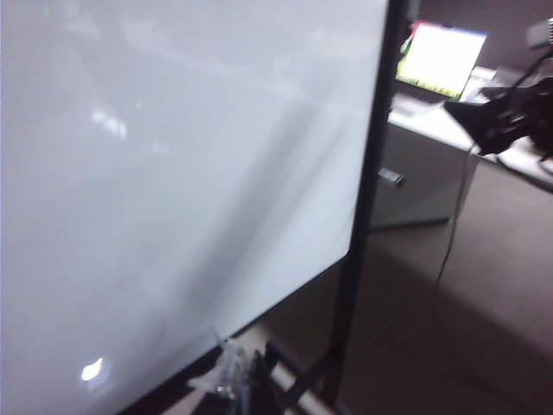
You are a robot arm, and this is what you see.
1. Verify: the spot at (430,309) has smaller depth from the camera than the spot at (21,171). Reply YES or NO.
NO
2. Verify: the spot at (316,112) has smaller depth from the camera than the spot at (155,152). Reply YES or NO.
NO
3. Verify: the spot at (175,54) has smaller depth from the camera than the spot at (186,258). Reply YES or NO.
YES
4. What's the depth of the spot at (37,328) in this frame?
15.0 inches
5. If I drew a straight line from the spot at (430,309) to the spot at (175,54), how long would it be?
58.5 inches
